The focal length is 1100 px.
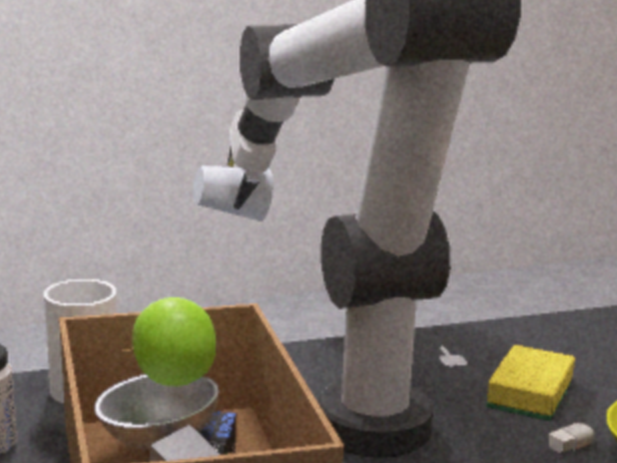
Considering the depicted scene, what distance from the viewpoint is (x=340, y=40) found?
3.491ft

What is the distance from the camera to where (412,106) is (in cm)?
92.7

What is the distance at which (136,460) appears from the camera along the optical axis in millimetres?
1038

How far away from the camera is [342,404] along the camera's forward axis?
1095 millimetres

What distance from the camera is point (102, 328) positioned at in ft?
3.53

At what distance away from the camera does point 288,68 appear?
4.156 ft
